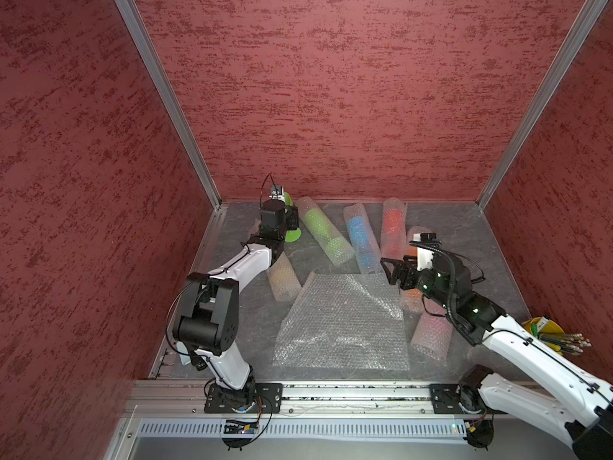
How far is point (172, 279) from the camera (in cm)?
95.1
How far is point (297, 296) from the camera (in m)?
0.91
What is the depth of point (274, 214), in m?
0.70
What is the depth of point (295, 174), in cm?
114.3
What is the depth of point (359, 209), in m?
1.09
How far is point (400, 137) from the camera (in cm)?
100.6
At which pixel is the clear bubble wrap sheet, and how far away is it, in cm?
(332, 314), 90.6 cm
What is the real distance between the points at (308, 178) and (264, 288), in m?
0.48
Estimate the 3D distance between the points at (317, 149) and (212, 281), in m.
0.68
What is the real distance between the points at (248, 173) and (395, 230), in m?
0.64
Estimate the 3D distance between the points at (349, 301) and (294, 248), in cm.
30.3
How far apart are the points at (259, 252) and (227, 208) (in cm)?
68.2
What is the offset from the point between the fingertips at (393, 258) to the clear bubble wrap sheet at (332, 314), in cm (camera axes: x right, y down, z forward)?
-17.1, 19.5, 13.7
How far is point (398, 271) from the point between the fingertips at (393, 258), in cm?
9.9
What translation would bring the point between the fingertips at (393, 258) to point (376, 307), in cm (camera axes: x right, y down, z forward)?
-2.7, 17.9, 15.8
